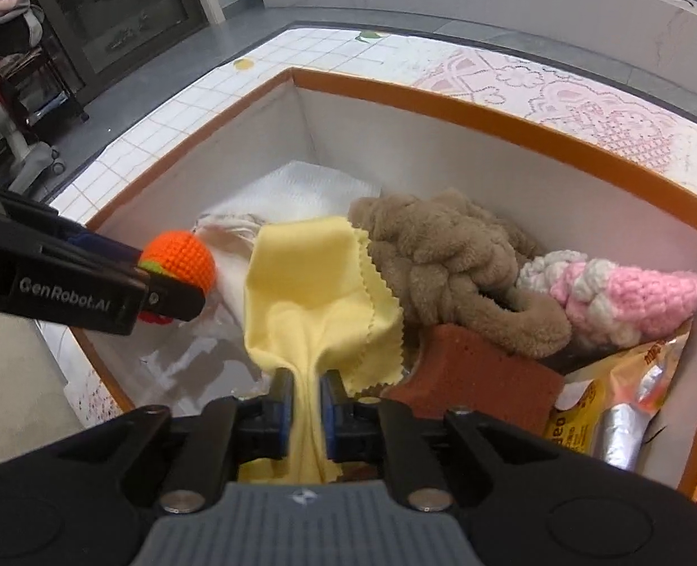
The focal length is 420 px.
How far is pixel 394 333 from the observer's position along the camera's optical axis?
0.16 m

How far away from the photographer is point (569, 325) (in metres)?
0.17

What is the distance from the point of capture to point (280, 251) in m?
0.15

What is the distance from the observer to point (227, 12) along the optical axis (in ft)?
6.78

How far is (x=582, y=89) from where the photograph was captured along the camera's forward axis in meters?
0.39

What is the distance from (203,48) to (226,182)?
6.668ft

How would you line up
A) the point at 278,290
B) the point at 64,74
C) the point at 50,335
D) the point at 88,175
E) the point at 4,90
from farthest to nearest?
the point at 64,74 > the point at 4,90 > the point at 88,175 > the point at 50,335 > the point at 278,290

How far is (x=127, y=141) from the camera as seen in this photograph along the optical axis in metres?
0.49

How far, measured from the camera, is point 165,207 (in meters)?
0.24

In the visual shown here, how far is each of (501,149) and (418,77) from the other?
30.0 cm

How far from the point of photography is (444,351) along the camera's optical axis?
0.16 meters

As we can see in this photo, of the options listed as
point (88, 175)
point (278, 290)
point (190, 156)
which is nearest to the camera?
point (278, 290)

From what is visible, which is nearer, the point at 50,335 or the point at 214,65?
the point at 50,335

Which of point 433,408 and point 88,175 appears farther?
point 88,175

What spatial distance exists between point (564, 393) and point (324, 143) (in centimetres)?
23.3

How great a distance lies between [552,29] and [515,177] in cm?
153.3

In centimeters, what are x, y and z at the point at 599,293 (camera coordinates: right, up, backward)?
(10.8, -0.5, -15.7)

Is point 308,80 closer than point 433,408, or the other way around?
point 433,408

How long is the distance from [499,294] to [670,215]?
3.80 inches

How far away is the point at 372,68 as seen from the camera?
0.48 m

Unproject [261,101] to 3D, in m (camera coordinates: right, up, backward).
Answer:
(-0.056, 0.121, -0.258)

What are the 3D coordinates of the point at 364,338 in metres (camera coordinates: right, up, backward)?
(0.006, -0.020, -0.152)

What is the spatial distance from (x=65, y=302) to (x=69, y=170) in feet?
5.47
